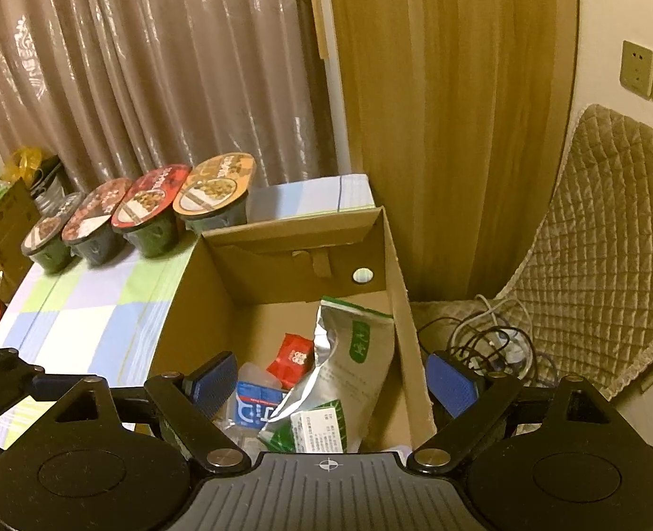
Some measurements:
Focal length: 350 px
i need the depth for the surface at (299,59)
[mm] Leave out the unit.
1393

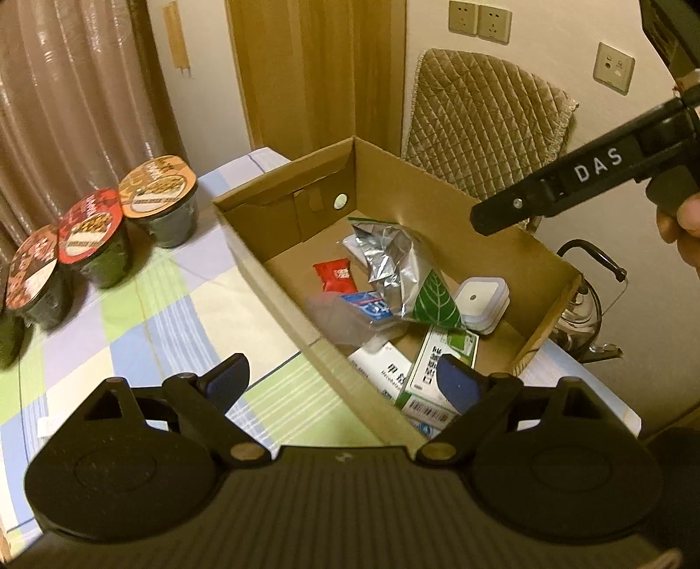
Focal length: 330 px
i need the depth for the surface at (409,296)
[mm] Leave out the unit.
303

